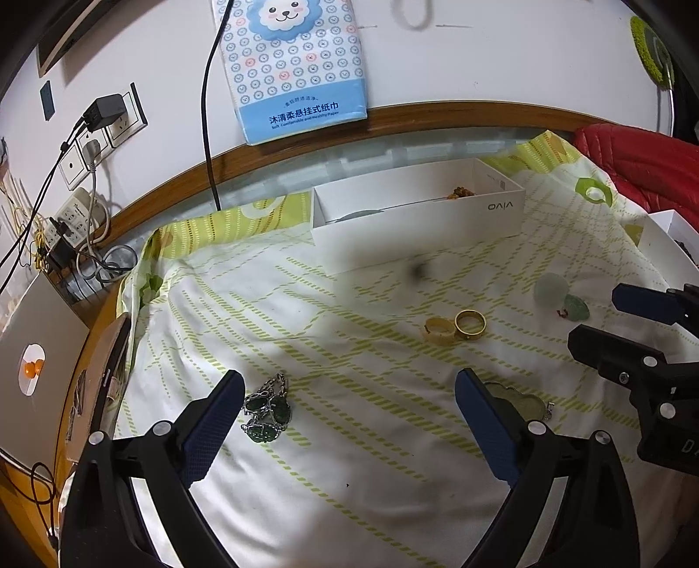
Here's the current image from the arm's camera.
(1) Between the surface at x=473, y=315 and the white bedsheet at x=349, y=458, how far is it? Measure in m. Answer in a sentence.
Solution: A straight line from the white bedsheet at x=349, y=458 to the surface at x=473, y=315 would be 0.116 meters long.
(2) Along the viewing direction, how far away is the white bedsheet at x=349, y=458? Measure in m. Answer in a sentence.
Solution: Measured from the camera, the white bedsheet at x=349, y=458 is 0.120 meters away.
(3) What's the front-to-back distance from the surface at x=527, y=343 to the surface at x=549, y=240, relative to the camera? Measure in m. Answer in a sentence.
Solution: The difference in camera distance, the surface at x=549, y=240 minus the surface at x=527, y=343, is 0.057 meters.
(4) Say which is nearer to the lens: the surface at x=274, y=328 or the surface at x=197, y=121. Answer in a sentence.
Solution: Of the surface at x=274, y=328 and the surface at x=197, y=121, the lower depth value goes to the surface at x=274, y=328.
